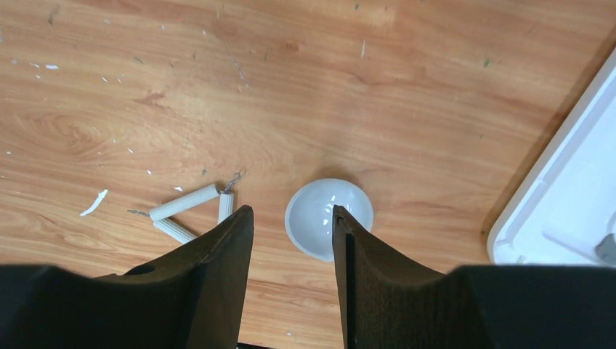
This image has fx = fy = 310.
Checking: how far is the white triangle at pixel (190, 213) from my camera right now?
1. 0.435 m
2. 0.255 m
2
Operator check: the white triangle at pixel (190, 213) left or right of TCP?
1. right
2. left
2
